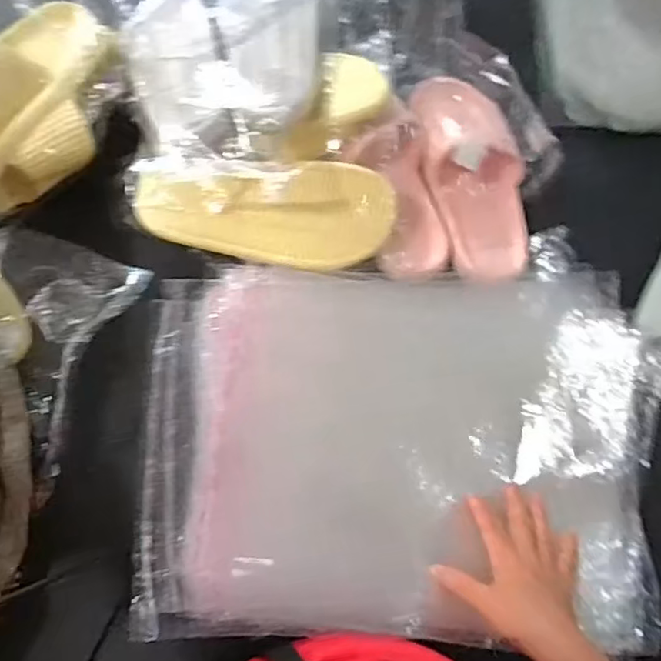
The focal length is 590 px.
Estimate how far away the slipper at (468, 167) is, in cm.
63.9
